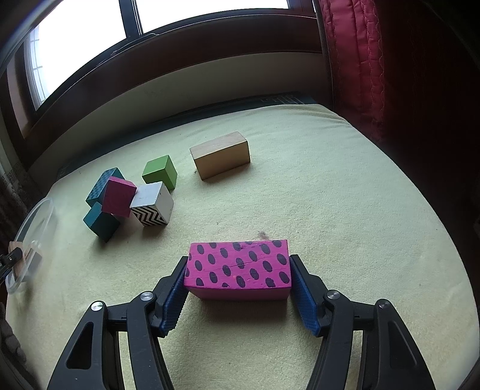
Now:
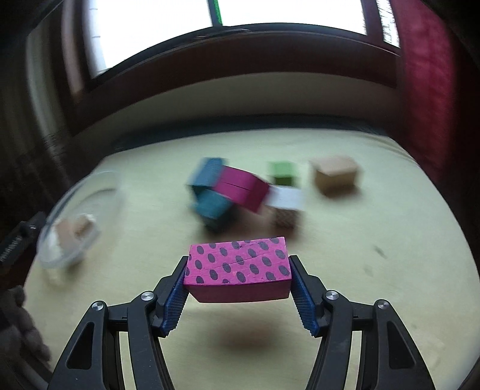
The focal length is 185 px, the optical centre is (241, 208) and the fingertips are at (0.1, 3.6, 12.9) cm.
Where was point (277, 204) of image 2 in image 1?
[135, 204]
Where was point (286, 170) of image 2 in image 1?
[159, 165]
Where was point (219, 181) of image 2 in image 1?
[102, 191]
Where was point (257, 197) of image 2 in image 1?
[128, 201]
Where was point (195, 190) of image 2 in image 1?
[91, 204]
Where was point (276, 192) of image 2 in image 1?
[139, 191]
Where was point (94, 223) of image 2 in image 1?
[37, 249]
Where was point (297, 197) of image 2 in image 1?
[153, 192]
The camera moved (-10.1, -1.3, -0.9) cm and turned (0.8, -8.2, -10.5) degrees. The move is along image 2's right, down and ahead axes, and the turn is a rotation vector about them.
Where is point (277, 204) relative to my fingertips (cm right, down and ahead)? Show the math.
Same point in image 1: (135, 204)
Lens distortion: too large to triangulate
Depth by eye ≈ 16.4 cm
Right of the camera = (x − centre x) × depth ÷ focal length = (277 − 241) × 16.4 ÷ 185 = 3.2 cm
Down from the camera = (y − centre y) × depth ÷ focal length = (204 − 208) × 16.4 ÷ 185 = -0.4 cm
From the fingertips = (right, down, depth) − fingertips = (3.2, -0.4, 16.4) − (0.1, 3.6, 12.9) = (3.1, -4.0, 3.5) cm
Between the fingers? no
